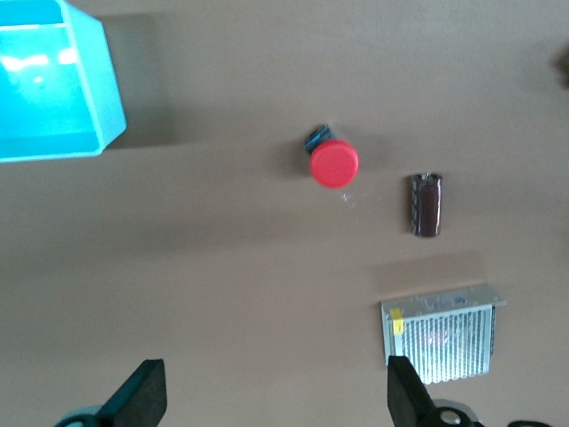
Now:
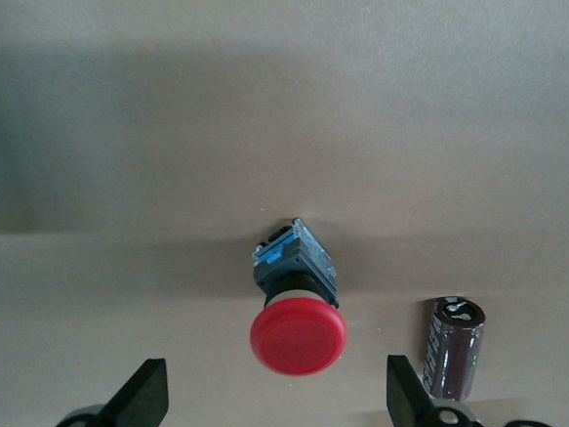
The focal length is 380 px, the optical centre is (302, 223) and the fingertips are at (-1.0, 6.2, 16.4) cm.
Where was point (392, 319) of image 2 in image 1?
[387, 190]
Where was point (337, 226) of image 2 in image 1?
[348, 127]
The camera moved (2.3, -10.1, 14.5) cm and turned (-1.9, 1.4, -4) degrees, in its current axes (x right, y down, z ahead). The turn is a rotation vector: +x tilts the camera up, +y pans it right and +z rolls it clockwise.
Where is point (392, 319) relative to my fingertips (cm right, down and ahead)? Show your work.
Match in image 1: (387, 190)
Lens distortion: small
Without the rotation = (387, 190) rotated by (1.9, -1.4, 4) degrees = (380, 183)
Parallax in y = 183 - 319 = -136 px
Pixels from centre = 183 - 223 = -40 px
Depth = (focal length × move down - pixels from centre × move ahead) / parallax = (380 × (-10.1) - (-40) × 14.5) / (-136) = (-3838 - (-580)) / (-136) = -3258 / (-136) = 24.0 cm
Right of the camera = (x - centre x) × depth / focal length = (392 - 302) × 24.0 / 380 = 5.7 cm
Down from the camera = (y - centre y) × depth / focal length = (319 - 223) × 24.0 / 380 = 6.1 cm
From the fingertips = (right, down, depth) - fingertips = (5.7, 6.1, 24.0) - (-1.0, 6.2, 16.4) = (6.7, -0.1, 7.6) cm
Would the fingertips close on that exact spot? no
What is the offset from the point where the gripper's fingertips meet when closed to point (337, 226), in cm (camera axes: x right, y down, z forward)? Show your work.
Match in image 1: (348, 127)
Lens distortion: small
Without the rotation = (348, 127) rotated by (1.9, -1.4, 4) degrees = (346, 117)
Parallax in y = 117 - 226 = -109 px
Pixels from centre = 117 - 223 = -106 px
Depth = (focal length × move down - pixels from centre × move ahead) / parallax = (380 × (-10.1) - (-106) × 14.5) / (-109) = (-3838 - (-1537)) / (-109) = -2301 / (-109) = 21.1 cm
Right of the camera = (x - centre x) × depth / focal length = (337 - 302) × 21.1 / 380 = 1.9 cm
Down from the camera = (y - centre y) × depth / focal length = (226 - 223) × 21.1 / 380 = 0.2 cm
From the fingertips = (right, down, depth) - fingertips = (1.9, 0.2, 21.1) - (-1.0, 6.2, 16.4) = (2.9, -6.0, 4.7) cm
Would the fingertips close on that exact spot? no
